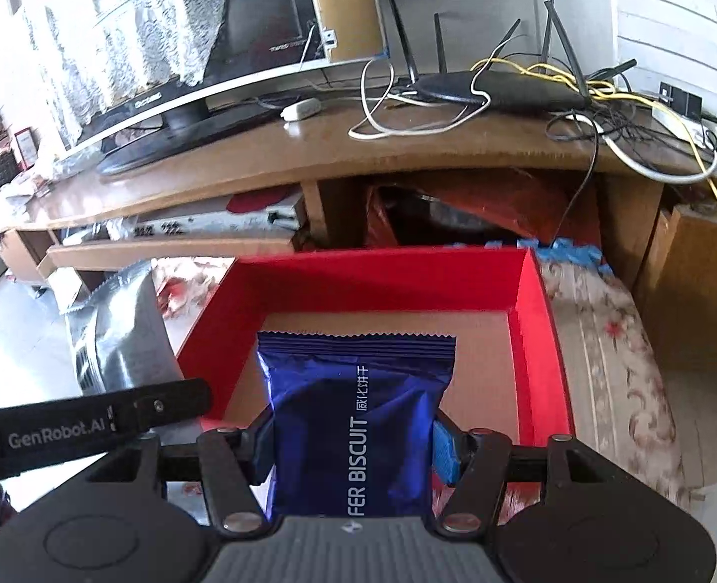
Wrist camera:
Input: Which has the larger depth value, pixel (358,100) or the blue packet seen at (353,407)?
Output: pixel (358,100)
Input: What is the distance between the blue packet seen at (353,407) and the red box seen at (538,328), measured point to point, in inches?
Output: 7.8in
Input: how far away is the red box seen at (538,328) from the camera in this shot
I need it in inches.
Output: 10.0in
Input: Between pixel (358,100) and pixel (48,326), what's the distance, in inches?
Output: 56.9in
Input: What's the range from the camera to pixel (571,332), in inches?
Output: 11.8in
